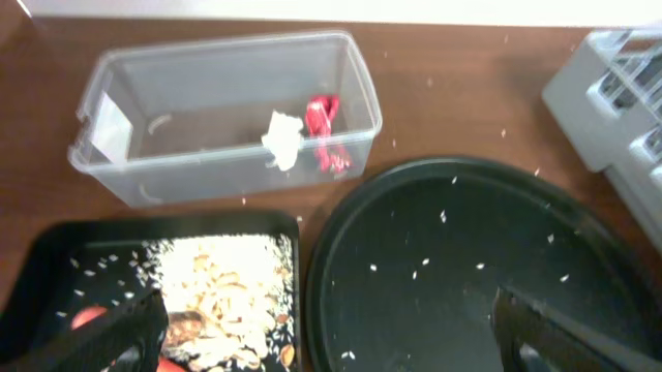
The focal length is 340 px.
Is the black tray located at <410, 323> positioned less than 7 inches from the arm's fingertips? No
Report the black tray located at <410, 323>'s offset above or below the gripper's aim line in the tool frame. Down: 7.9 inches
